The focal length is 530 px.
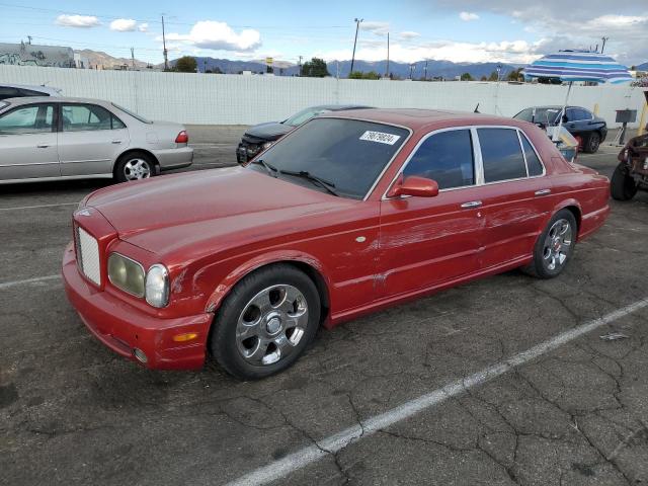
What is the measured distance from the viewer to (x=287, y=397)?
10.2 feet

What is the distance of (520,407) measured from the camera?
3.08 m

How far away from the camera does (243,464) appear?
254 centimetres

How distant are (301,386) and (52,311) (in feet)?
7.04

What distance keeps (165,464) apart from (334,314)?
1.40 meters

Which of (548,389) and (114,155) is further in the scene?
(114,155)

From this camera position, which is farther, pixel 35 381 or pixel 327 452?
pixel 35 381

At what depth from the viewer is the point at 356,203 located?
3.47 meters

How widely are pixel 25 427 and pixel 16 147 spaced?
20.3 ft

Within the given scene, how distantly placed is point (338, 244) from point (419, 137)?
1113 millimetres

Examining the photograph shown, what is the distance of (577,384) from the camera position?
3.36 meters

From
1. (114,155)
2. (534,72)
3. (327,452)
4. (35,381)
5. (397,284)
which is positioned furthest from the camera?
(534,72)

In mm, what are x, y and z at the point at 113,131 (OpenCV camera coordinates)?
(-3356, -1787, 8422)

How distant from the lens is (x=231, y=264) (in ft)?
9.45

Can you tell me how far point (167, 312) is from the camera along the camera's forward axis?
109 inches

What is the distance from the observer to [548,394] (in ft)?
10.6

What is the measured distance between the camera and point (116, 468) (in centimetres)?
247

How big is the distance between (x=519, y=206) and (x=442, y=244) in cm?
102

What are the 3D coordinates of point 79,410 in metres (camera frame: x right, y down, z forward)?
(-1.34, 0.92, 2.88)

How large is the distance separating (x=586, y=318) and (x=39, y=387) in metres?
4.05

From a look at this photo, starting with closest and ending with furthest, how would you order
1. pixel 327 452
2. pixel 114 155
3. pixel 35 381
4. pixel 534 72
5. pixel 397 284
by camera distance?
pixel 327 452 → pixel 35 381 → pixel 397 284 → pixel 114 155 → pixel 534 72

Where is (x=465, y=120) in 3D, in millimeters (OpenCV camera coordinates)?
(1138, -983, 4246)

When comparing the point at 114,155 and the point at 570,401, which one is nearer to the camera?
the point at 570,401
